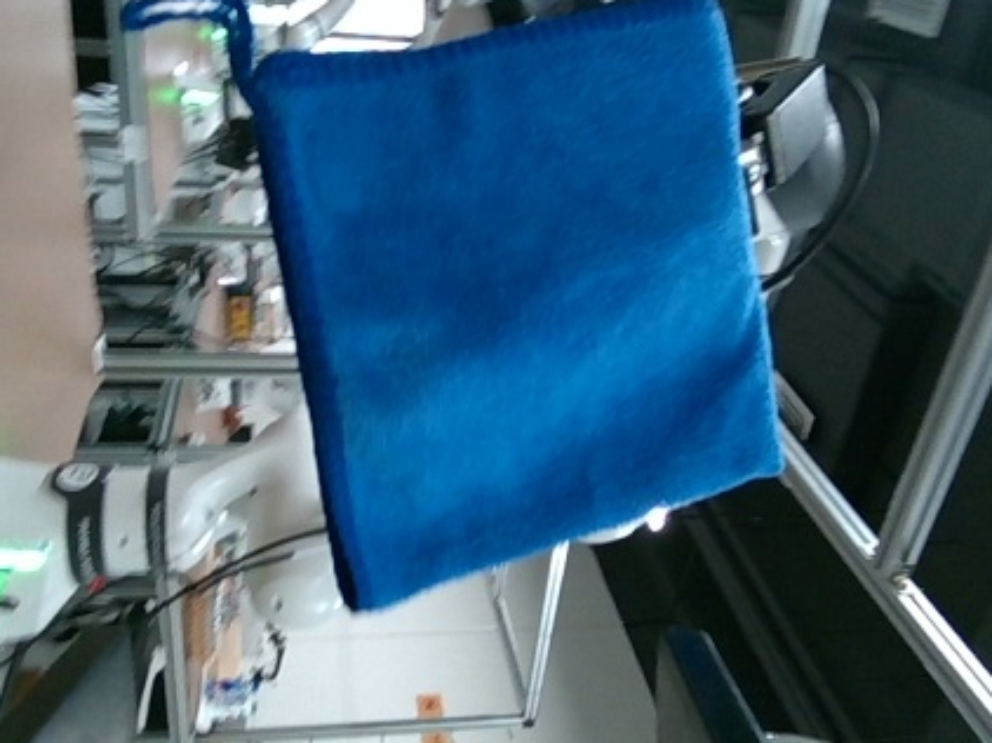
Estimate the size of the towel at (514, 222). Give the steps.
Real size ≈ 14.5 cm
Edge pixels: (476, 37), (579, 534)
Apparent size = √((579 - 476)² + (534 - 37)²) = 508 px
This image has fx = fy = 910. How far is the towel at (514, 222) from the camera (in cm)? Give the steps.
Distance from the camera = focal length × real size / apparent size = 910 × 14.5 / 508 = 26.0 cm
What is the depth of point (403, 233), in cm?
23.5
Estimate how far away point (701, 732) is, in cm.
12.0
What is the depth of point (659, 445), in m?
0.271
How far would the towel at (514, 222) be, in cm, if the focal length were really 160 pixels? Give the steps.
Distance from the camera = focal length × real size / apparent size = 160 × 14.5 / 508 = 4.6 cm
